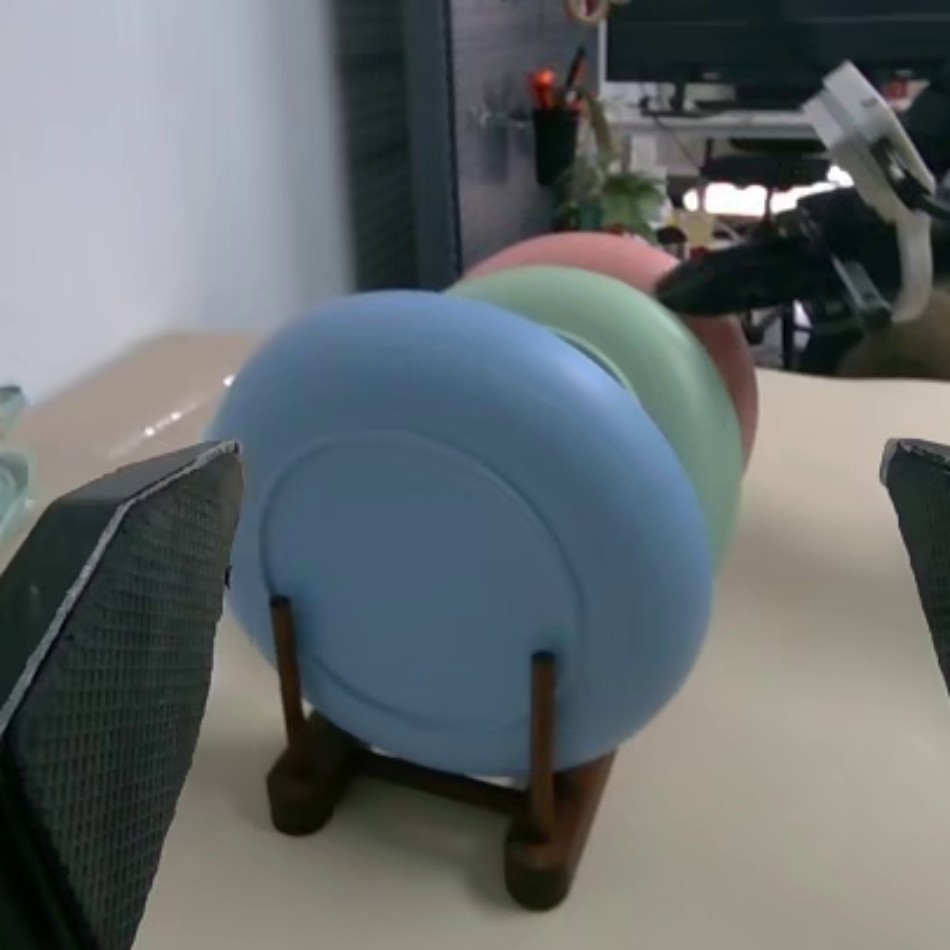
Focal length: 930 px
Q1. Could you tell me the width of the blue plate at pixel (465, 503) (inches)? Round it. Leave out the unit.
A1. 7

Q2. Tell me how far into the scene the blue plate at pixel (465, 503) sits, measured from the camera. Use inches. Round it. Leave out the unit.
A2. 11

